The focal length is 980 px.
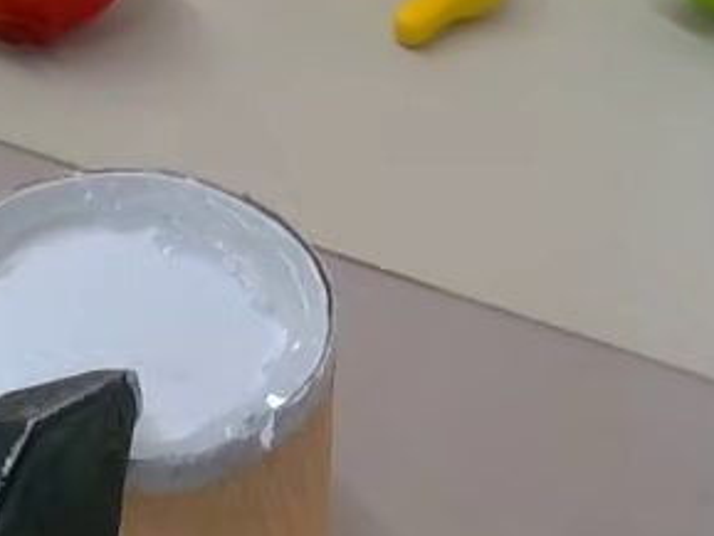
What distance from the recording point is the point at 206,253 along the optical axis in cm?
14.0

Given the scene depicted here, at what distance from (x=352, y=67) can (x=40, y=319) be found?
241mm

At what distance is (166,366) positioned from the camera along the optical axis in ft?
0.403

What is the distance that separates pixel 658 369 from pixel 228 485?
170mm

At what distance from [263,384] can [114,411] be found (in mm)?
26

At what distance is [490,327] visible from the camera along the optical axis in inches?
10.20

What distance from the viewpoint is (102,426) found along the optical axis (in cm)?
9.5

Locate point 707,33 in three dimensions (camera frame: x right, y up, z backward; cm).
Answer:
(14.9, 9.9, -42.5)

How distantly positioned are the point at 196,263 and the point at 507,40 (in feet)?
0.905

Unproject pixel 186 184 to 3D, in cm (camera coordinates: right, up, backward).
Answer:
(-2.5, 1.2, -14.6)

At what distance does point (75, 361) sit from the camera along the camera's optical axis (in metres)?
0.122

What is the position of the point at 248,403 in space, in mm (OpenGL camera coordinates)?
(-13, -17, -119)

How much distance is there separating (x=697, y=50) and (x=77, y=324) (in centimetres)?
34.8

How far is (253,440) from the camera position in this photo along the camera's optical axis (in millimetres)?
117

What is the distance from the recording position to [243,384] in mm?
123

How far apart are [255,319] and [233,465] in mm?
22

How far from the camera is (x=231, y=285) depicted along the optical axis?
13.6cm

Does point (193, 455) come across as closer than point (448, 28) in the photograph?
Yes

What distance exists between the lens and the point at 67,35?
33.0cm
